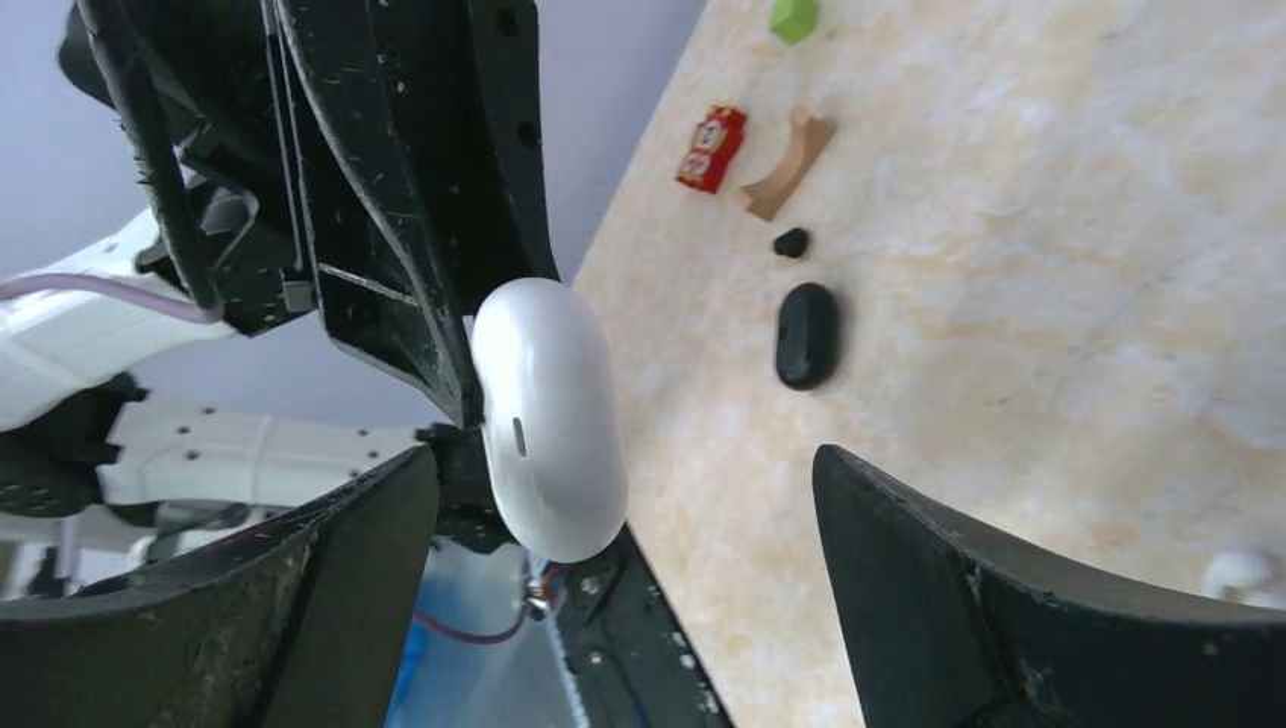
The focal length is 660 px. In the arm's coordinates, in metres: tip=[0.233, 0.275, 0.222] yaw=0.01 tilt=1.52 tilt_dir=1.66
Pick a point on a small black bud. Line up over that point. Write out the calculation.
Small black bud: pixel (792, 241)
Going straight down, the gripper lands at: (625, 458)
Error right in the picture ~ -0.082 m (as if seen from straight overhead; perspective puts the point's pixel right of the landing spot)
Error up in the picture ~ 0.248 m
Picture right, in the arm's axes = (cos(yaw), sin(yaw)) = (cos(0.01), sin(0.01)) = (1.000, 0.010)
Picture up, in the arm's axes = (-sin(yaw), cos(yaw)) = (-0.010, 1.000)
Move = error right * picture right + error up * picture up = -0.082 * (1.000, 0.010) + 0.248 * (-0.010, 1.000) = (-0.084, 0.247) m
New position = tip + move = (0.233, 0.275) + (-0.084, 0.247) = (0.149, 0.522) m
Distance to move = sqrt((-0.084)**2 + 0.247**2) = 0.261 m
Lined up before moving (within 0.02 m)? 0.261 >= 0.02, so no
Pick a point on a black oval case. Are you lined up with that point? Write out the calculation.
Black oval case: pixel (807, 335)
Going straight down, the gripper lands at: (625, 458)
Error right in the picture ~ -0.077 m (as if seen from straight overhead; perspective puts the point's pixel right of the landing spot)
Error up in the picture ~ 0.164 m
Picture right, in the arm's axes = (cos(yaw), sin(yaw)) = (cos(0.01), sin(0.01)) = (1.000, 0.010)
Picture up, in the arm's axes = (-sin(yaw), cos(yaw)) = (-0.010, 1.000)
Move = error right * picture right + error up * picture up = -0.077 * (1.000, 0.010) + 0.164 * (-0.010, 1.000) = (-0.079, 0.163) m
New position = tip + move = (0.233, 0.275) + (-0.079, 0.163) = (0.154, 0.438) m
Distance to move = sqrt((-0.079)**2 + 0.163**2) = 0.181 m
Lined up (within 0.02 m)? 0.181 >= 0.02, so no
